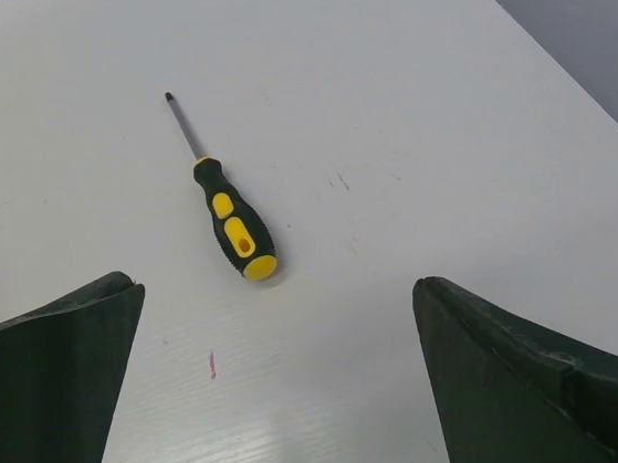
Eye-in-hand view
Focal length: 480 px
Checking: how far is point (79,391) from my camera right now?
0.104 m

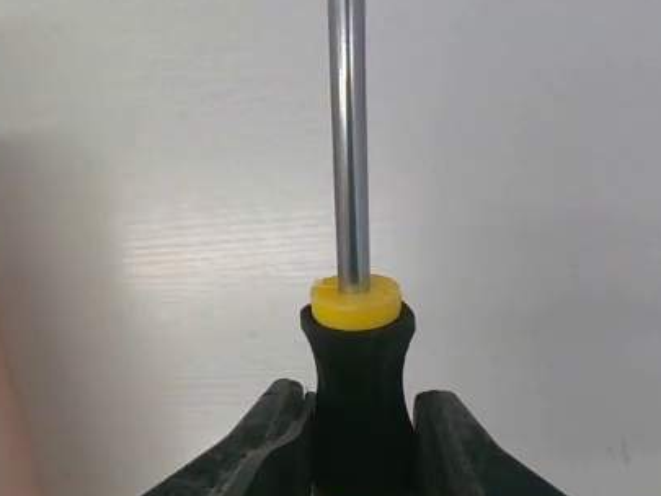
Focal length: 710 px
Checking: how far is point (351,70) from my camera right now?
0.130 m

